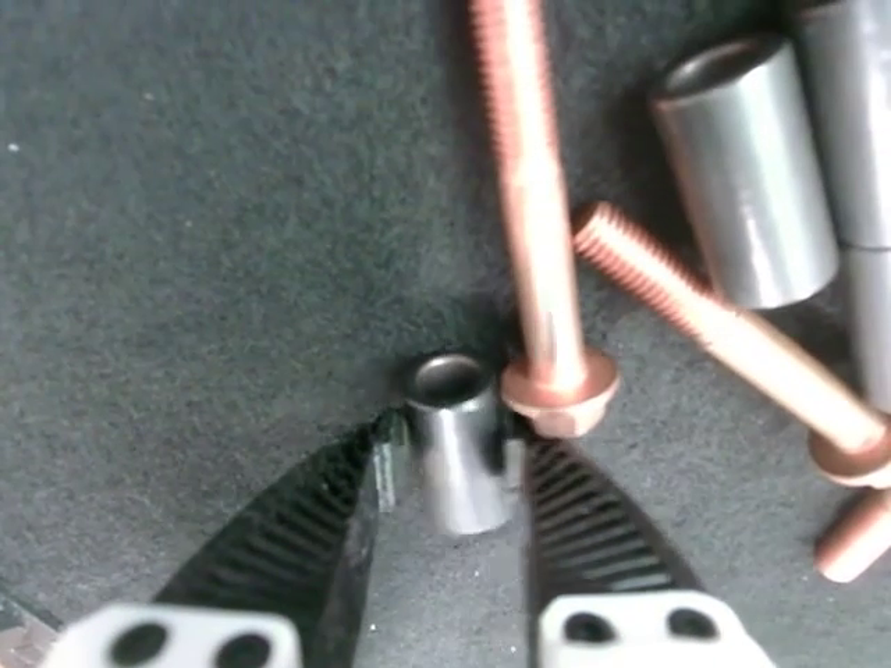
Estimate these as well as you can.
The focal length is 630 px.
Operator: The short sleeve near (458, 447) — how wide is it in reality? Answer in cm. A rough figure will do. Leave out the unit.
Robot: 2
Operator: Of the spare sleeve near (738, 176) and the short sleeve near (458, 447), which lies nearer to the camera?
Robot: spare sleeve
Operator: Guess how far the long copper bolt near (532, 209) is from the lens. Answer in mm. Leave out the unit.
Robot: 96
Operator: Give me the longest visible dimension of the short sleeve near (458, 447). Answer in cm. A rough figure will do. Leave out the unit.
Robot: 4
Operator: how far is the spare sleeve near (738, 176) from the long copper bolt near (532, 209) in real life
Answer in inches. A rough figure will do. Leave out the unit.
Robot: 1
